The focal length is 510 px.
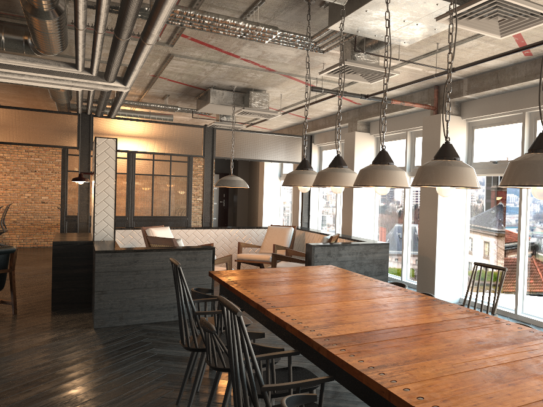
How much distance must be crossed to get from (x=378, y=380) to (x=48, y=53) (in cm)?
500

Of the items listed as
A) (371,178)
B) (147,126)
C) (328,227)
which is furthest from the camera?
(328,227)

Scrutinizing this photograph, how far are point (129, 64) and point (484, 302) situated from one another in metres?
5.05

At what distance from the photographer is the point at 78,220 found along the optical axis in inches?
399

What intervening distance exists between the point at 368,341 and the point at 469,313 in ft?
2.83

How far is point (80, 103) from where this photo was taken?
29.0 ft

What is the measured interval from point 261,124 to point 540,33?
29.1 ft

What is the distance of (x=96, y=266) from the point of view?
6.20 m

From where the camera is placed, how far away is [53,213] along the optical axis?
14584 millimetres

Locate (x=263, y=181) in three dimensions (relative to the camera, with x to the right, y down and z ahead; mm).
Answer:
(-178, -606, 14839)

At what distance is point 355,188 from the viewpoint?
31.0 ft

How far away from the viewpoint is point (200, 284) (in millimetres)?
6503

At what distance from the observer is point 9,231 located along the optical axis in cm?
1436

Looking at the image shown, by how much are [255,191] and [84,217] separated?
7134 millimetres

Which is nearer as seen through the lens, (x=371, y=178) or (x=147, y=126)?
(x=371, y=178)

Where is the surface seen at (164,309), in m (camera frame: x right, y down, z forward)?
(-1.13, 1.20, 6.40)

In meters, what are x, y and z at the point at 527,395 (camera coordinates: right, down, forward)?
(0.90, 0.70, 1.66)

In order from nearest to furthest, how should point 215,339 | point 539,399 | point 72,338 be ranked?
point 539,399, point 215,339, point 72,338

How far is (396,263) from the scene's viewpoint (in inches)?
348

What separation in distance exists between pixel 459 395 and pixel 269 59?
17.7 ft

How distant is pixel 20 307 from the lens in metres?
7.41

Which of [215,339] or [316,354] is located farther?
[215,339]
